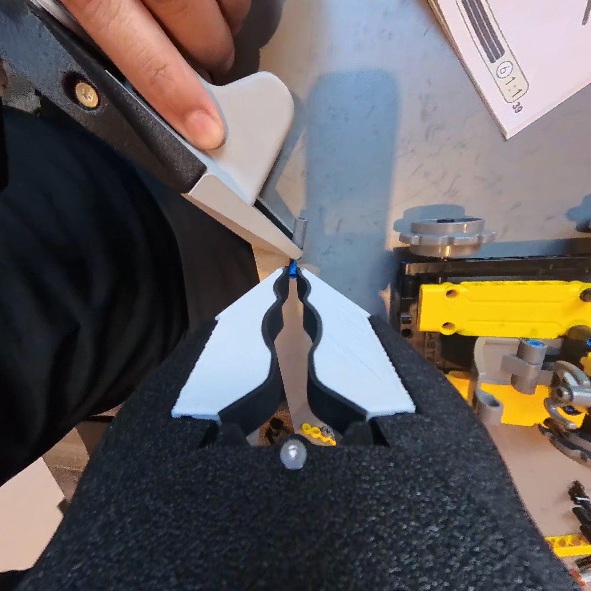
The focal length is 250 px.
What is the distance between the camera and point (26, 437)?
7.87 inches

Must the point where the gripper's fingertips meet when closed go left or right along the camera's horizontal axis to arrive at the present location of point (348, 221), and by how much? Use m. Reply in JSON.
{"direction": "right", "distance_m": 0.032}

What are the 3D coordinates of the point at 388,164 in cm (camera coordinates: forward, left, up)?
(13.5, -5.1, 7.2)

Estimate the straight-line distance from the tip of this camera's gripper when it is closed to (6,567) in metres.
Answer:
2.77

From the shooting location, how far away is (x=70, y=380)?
0.714 ft

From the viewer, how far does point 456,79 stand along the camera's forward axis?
11.7 cm

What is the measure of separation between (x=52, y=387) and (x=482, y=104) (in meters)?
0.35

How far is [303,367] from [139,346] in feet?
0.60

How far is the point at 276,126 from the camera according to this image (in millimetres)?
105

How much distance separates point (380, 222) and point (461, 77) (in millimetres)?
72

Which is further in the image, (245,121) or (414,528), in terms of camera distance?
(245,121)

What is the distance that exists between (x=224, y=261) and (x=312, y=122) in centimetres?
20.2

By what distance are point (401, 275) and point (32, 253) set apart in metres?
0.26

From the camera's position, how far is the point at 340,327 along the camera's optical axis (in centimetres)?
9.2

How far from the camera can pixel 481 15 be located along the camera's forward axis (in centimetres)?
10.7

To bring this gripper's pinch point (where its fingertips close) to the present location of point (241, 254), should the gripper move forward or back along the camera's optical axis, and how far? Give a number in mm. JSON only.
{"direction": "forward", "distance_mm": 159}

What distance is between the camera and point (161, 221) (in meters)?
0.28

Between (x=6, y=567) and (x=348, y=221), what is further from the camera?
(x=6, y=567)

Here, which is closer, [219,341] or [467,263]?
[219,341]

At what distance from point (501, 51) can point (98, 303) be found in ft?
1.01

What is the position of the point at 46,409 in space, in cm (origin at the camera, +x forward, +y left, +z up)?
(20.7, 20.8, -9.5)

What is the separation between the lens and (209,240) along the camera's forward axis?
11.84 inches

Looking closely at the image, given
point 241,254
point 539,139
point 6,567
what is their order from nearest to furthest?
point 539,139 < point 241,254 < point 6,567

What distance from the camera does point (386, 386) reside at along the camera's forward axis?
0.07 m

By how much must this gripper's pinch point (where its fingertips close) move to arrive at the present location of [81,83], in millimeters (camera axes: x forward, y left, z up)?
(-79, 63, 49)

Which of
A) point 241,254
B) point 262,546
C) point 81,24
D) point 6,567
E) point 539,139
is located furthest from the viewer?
point 6,567

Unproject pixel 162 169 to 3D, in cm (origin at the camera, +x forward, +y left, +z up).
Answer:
(9.1, 4.9, 4.6)
